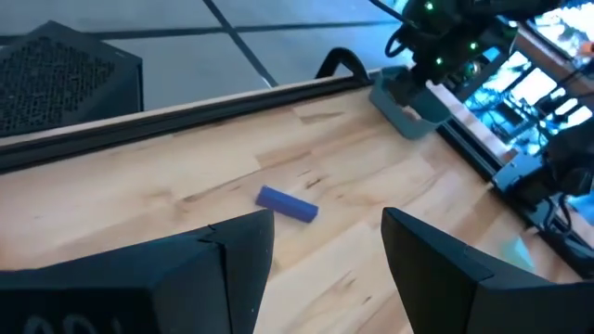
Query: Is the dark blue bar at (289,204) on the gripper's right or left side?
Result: Left!
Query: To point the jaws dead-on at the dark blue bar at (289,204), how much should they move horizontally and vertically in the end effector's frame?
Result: Left by 2.5cm, down by 11.2cm.
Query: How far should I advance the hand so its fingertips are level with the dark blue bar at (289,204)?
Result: About 23.9cm.
